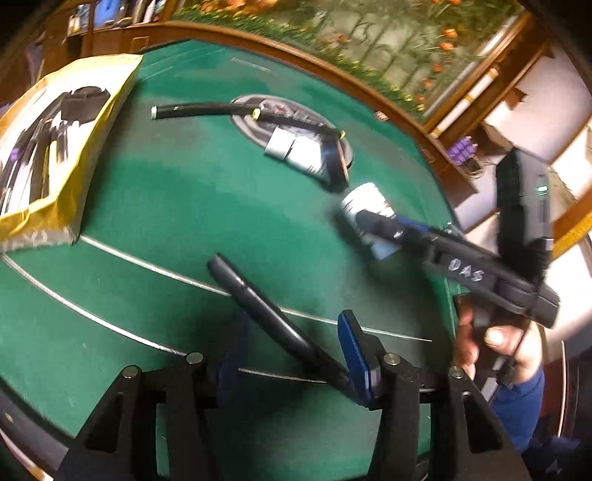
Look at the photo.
In this image, the depth of point (329, 270) is roughly 196 mm.
Between point (305, 341) and point (329, 270), the distance is 72 mm.
In this photo, of point (299, 204) and point (228, 359), the more distant one is point (299, 204).
Comparing point (305, 341) with point (125, 331), the nearer to the camera is point (125, 331).
